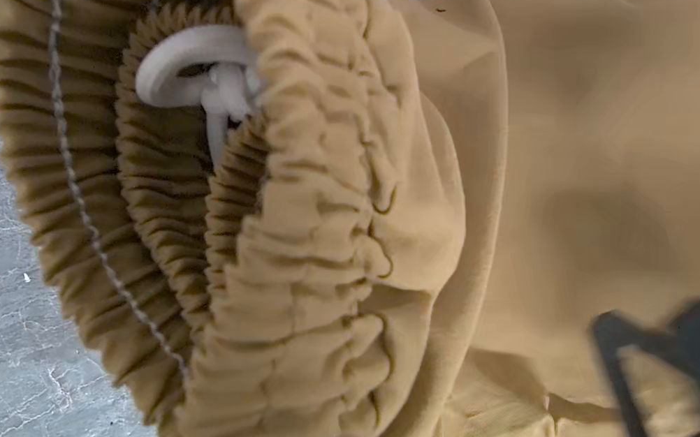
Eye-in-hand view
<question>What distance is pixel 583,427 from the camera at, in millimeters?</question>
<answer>Maybe 304 millimeters.</answer>
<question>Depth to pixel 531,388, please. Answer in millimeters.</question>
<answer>Its depth is about 301 millimeters.</answer>
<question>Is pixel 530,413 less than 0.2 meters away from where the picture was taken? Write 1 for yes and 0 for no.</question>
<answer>0</answer>
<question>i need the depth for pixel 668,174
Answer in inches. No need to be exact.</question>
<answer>12 inches, roughly.</answer>
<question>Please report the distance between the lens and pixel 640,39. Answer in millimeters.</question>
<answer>Pixel 640,39 sits about 285 millimeters away.</answer>
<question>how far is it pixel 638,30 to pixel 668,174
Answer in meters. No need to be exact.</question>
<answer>Straight line: 0.08 meters.</answer>
